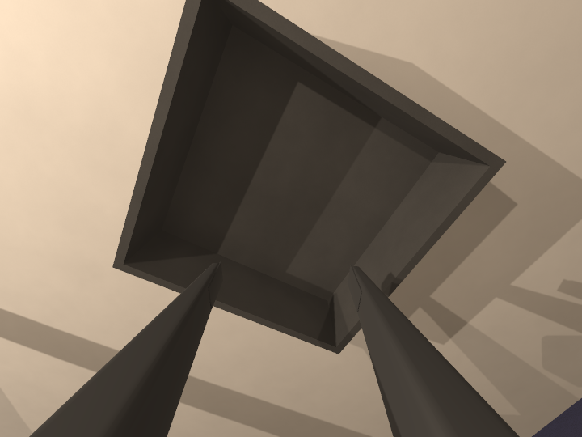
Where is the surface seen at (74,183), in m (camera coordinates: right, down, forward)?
(-0.213, -0.035, 0.239)

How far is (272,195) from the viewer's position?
0.788 ft

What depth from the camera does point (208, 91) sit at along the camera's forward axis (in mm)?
201

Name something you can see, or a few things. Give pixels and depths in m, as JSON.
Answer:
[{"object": "bin", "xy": [288, 174], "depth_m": 0.232}]

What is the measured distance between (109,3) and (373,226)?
28.9 centimetres

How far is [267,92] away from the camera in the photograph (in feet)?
0.67

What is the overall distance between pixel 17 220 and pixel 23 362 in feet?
0.78

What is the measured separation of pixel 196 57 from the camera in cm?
15.6

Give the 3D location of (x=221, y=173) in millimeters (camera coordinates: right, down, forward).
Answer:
(-66, -43, 232)

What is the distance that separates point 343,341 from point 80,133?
31.0cm

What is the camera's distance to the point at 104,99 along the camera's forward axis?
209mm

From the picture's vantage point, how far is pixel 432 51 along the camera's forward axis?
0.639ft

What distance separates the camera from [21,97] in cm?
20.9

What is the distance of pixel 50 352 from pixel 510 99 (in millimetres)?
607

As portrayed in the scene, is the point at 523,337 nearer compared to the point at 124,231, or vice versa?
the point at 124,231

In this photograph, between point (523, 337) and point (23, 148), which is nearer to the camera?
point (23, 148)

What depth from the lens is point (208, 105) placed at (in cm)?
20.8

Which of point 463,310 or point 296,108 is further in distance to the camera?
point 463,310
